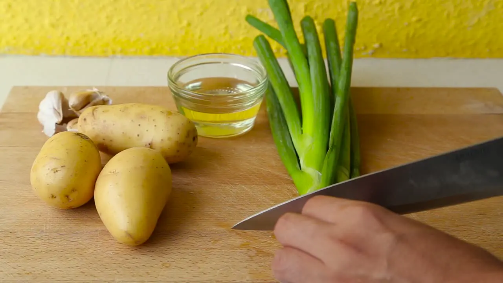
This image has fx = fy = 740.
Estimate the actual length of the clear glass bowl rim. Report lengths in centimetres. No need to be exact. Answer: 9
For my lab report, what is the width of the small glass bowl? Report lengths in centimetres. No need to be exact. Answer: 9
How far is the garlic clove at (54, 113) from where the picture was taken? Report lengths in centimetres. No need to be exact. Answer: 67
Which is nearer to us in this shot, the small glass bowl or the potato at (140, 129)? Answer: potato
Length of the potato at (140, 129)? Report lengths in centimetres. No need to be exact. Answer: 10
